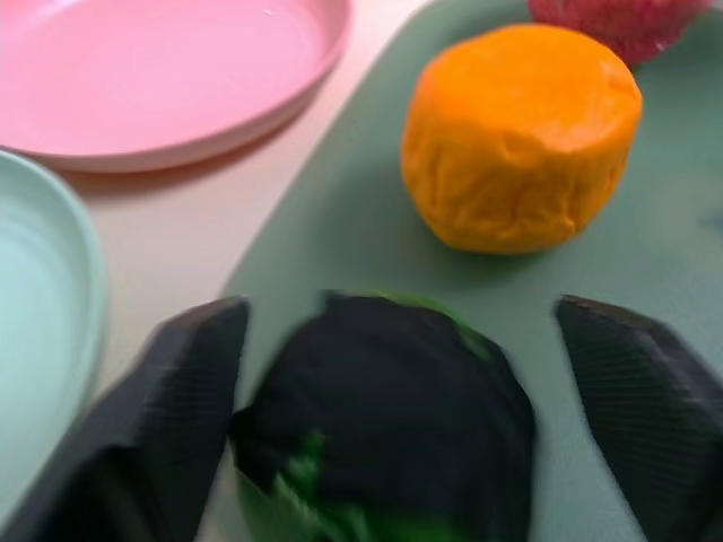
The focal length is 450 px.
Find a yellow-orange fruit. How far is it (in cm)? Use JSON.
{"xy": [525, 113], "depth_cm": 11.5}
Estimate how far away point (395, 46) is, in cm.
23.1
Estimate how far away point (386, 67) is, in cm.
22.2
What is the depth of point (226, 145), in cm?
18.7
